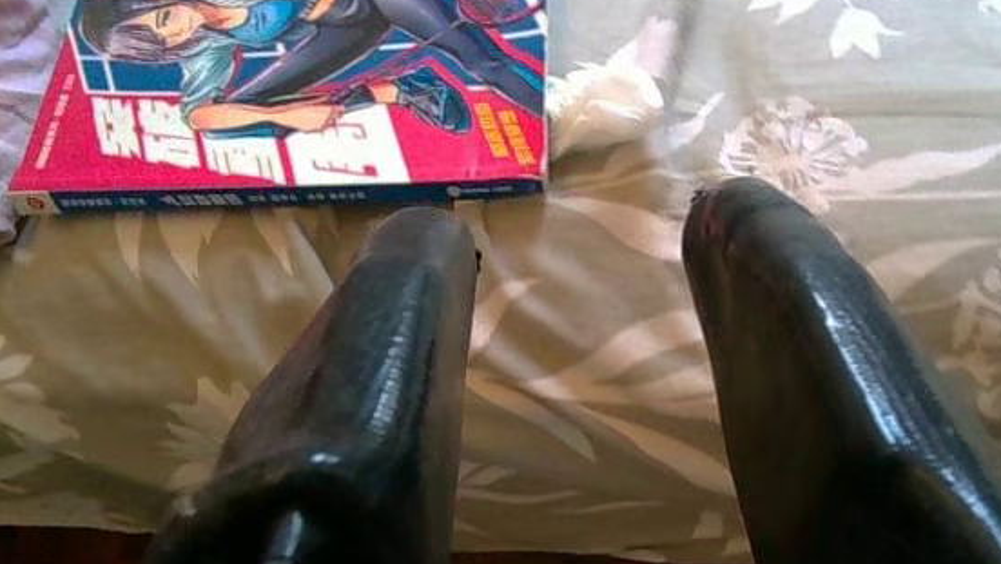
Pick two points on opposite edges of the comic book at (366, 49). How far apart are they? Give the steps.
Actual size: about 20.7 cm
Edges: (58, 60), (545, 44)
Apparent size = sqrt((545 - 58)^2 + (60 - 44)^2) = 487 px
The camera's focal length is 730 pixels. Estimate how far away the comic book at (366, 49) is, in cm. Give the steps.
Distance = focal length * actual size / apparent size = 730 * 20.7 / 487 = 31.0 cm
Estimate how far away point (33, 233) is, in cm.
29.1
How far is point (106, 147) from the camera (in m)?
0.29
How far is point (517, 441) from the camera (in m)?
0.29
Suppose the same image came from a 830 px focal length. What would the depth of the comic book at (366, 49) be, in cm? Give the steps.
Distance = focal length * actual size / apparent size = 830 * 20.7 / 487 = 35.3 cm
